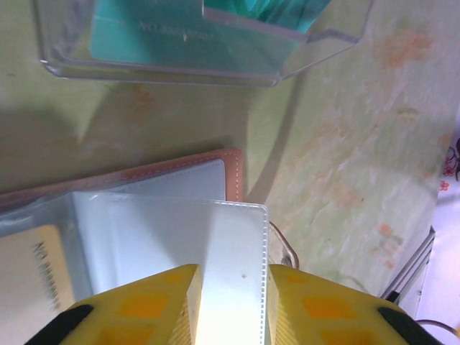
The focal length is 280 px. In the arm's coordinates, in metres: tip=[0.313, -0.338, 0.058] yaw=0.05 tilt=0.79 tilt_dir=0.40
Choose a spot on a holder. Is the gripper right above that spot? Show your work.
Holder: at (232, 172)
Spot straight below the gripper: (167, 220)
Error right in the image ≈ 0.031 m
Error up in the image ≈ 0.018 m
Image right, in the arm's axes = (cos(yaw), sin(yaw)) = (cos(0.05), sin(0.05)) = (0.999, 0.050)
Image up, in the arm's axes = (-sin(yaw), cos(yaw)) = (-0.050, 0.999)
Move = error right × image right + error up × image up = 0.031 × (0.999, 0.050) + 0.018 × (-0.050, 0.999) = (0.030, 0.020) m
New position = tip + move = (0.313, -0.338) + (0.030, 0.020) = (0.343, -0.318) m
Length of the move = √(0.030² + 0.020²) = 0.036 m
Lined up (within 0.02 m)? 0.036 ≥ 0.02, so no
